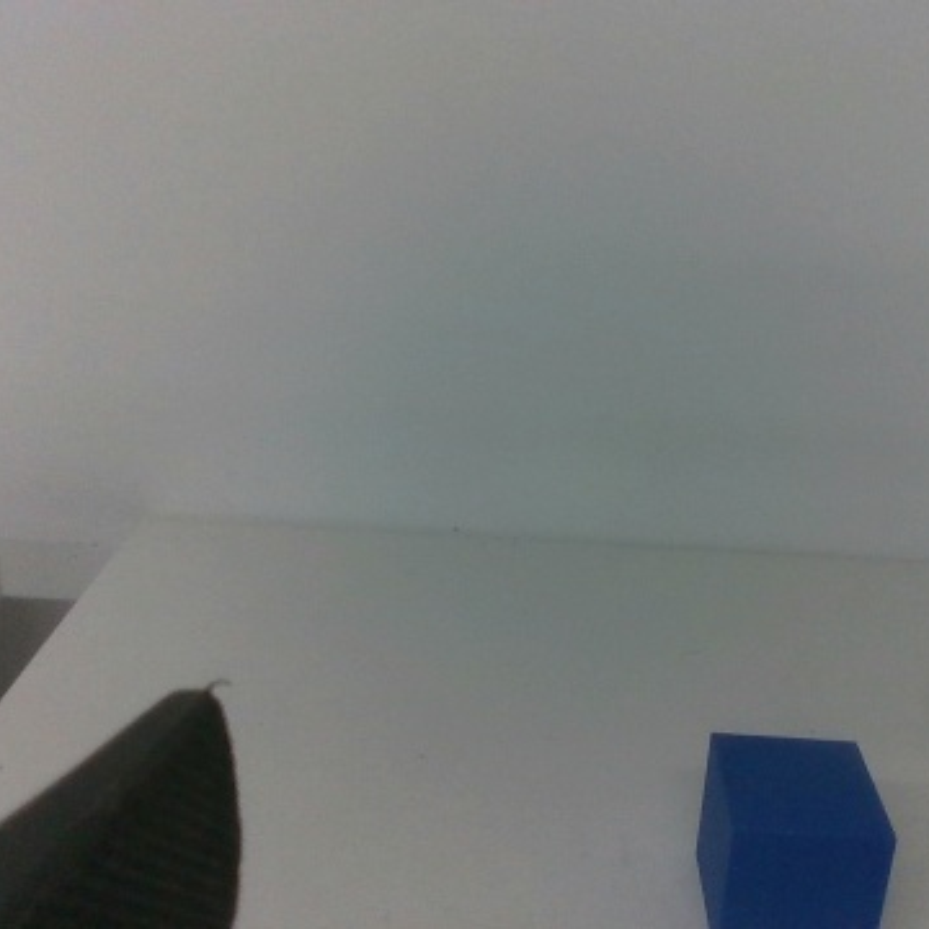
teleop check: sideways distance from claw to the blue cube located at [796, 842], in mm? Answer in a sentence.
The lateral shift required before the jaws line up with the blue cube located at [796, 842] is 69 mm to the right.
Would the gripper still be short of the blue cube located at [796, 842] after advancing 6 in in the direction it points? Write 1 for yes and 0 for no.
1
